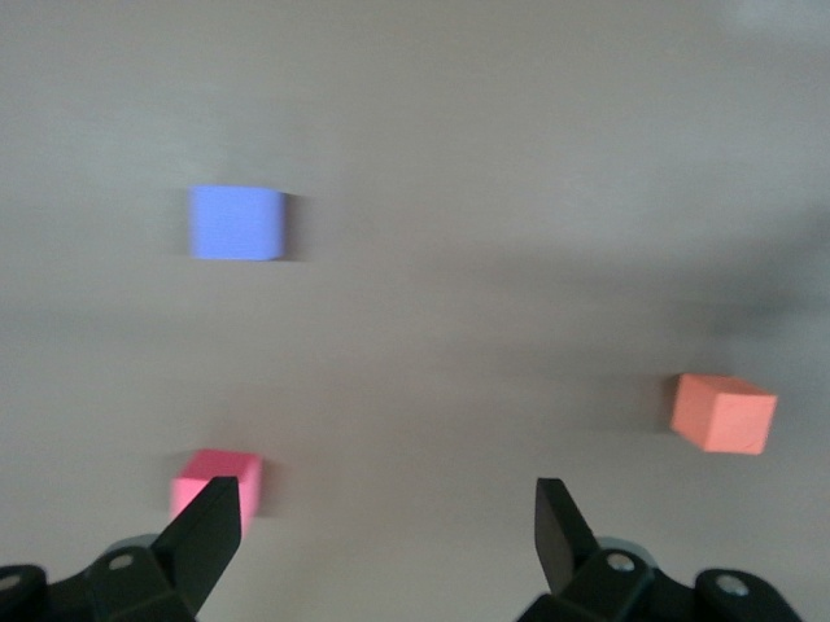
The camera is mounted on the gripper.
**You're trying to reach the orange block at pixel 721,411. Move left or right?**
right

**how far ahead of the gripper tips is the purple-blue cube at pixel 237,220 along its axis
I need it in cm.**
about 26.4 centimetres

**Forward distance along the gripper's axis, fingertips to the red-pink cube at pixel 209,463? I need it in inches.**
about 12.7 inches

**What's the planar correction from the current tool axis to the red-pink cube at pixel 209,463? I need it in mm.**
left 198 millimetres, down 112 millimetres

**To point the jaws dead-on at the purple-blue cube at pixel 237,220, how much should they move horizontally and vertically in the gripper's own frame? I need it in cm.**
left 14.1 centimetres, up 11.9 centimetres

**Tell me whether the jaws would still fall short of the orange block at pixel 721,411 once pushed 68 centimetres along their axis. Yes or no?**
no

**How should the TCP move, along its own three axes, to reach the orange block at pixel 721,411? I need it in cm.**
right 30.2 centimetres, down 5.7 centimetres, forward 31.4 centimetres

